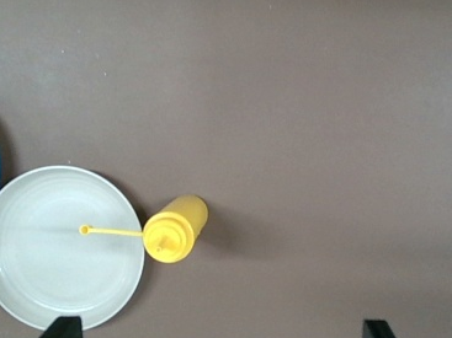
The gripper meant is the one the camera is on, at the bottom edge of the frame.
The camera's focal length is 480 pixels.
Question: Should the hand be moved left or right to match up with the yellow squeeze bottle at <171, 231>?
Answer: Left.

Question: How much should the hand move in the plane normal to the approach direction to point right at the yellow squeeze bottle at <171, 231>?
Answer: Left 65 millimeters / down 39 millimeters.

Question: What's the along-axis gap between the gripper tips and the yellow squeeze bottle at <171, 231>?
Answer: 265 millimeters.

